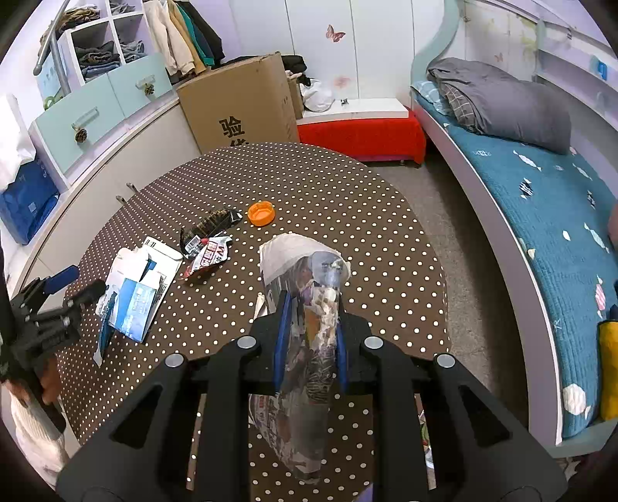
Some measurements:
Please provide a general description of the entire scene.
The photograph shows a bedroom in which a dark, polka-dotted surface with a curved edge holds various wrappers and small items. A bed with teal patterned bedding and a grey pillow stands on the right, while cabinets, folded clothing and hanging garments are visible on the left. Robotic grippers appear at the bottom and left edges of the image.
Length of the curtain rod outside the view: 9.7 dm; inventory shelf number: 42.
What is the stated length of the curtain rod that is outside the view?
9.7 dm
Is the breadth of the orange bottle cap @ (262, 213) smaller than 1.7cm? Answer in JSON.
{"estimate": false}
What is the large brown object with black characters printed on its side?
A cardboard box
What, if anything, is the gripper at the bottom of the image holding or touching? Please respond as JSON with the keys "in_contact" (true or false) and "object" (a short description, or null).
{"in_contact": true, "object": "crumpled, partly transparent plastic packaging"}
